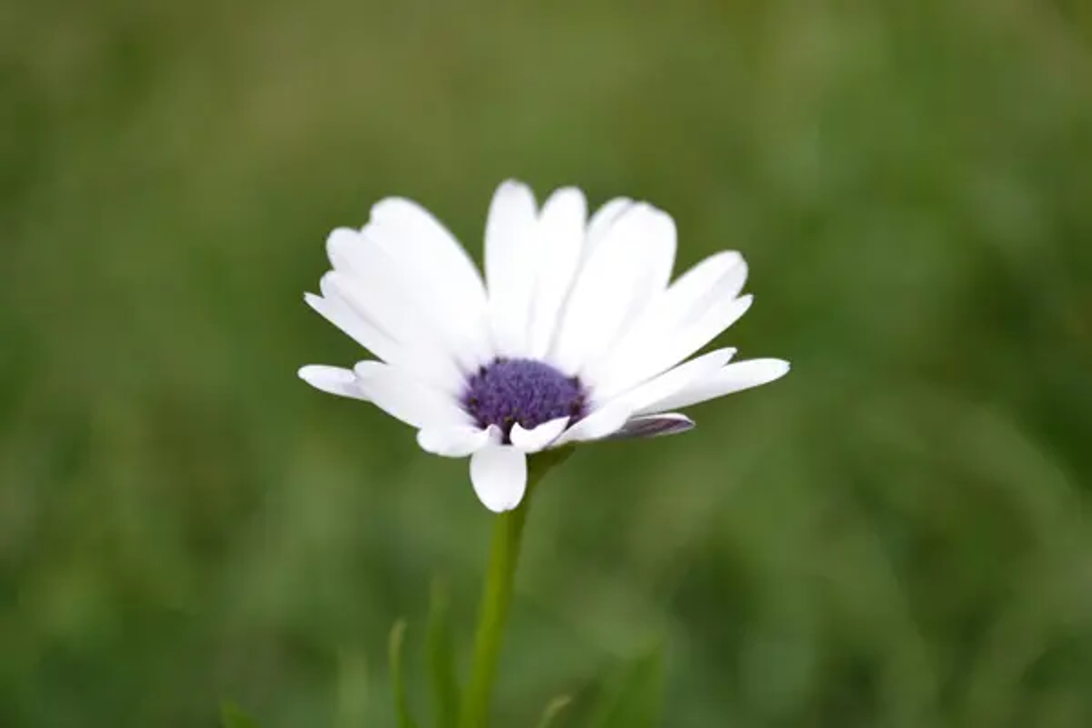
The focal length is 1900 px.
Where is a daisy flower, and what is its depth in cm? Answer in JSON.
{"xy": [530, 328], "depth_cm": 22.5}
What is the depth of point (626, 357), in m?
0.212
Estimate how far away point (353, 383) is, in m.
0.188
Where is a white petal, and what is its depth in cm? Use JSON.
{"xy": [510, 266], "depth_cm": 22.7}
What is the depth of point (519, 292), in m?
0.226
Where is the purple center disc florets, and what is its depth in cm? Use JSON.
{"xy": [523, 394], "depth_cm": 20.9}
